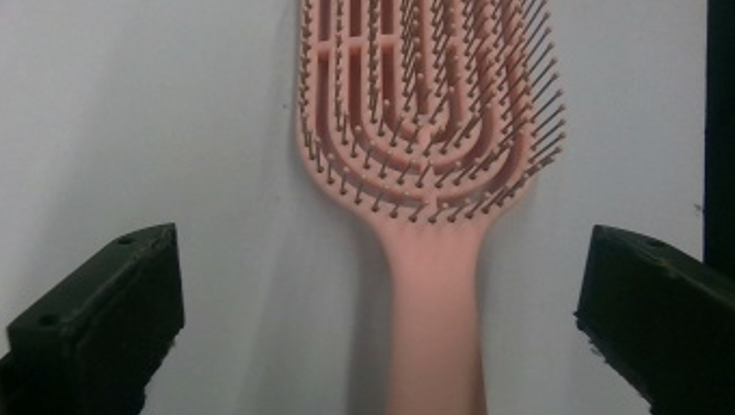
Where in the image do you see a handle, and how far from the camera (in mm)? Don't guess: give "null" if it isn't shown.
(433, 346), 103 mm

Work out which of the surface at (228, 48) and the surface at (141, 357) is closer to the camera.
the surface at (141, 357)

